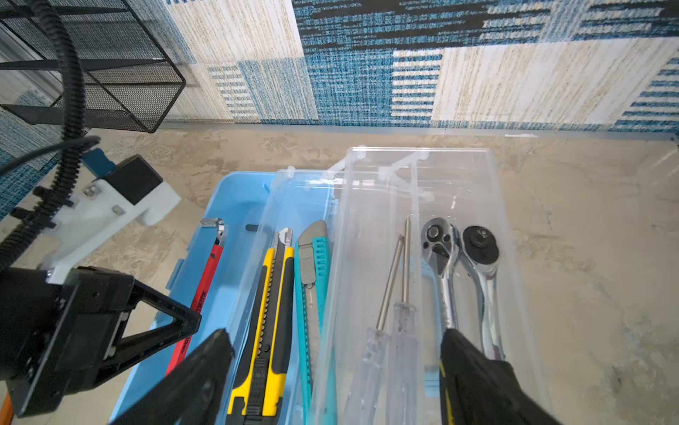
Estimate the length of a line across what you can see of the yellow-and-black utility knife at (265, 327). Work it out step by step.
Physical size ≈ 3.7 cm
Edges: (249, 325), (291, 332)
Size in pixels = √((291 - 249)² + (332 - 325)²) = 43 px
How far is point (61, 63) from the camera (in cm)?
14.6
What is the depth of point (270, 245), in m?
0.245
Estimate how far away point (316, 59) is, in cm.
38.9
